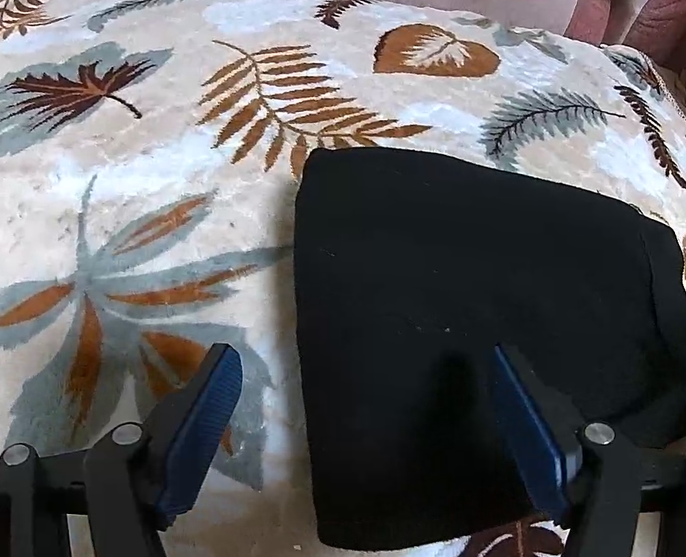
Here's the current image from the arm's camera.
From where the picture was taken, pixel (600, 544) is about 1.8 inches away.
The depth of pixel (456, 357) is 5.8 inches.
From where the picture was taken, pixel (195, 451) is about 3.3 inches away.
